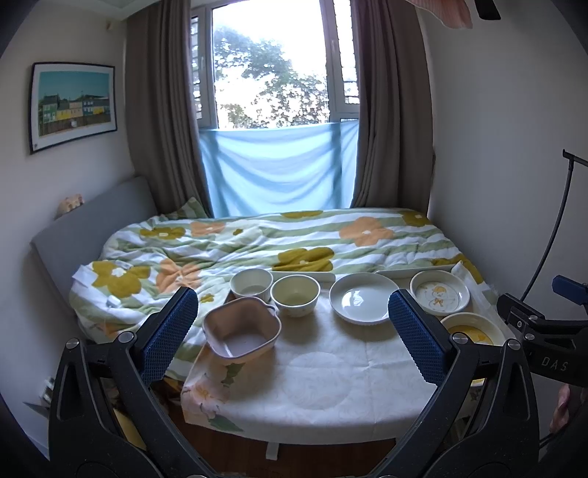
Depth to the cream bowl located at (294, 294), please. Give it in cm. 56 cm
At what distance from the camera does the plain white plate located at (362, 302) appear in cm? 56 cm
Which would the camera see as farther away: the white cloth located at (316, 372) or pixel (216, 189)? pixel (216, 189)
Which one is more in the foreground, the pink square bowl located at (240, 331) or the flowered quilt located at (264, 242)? the pink square bowl
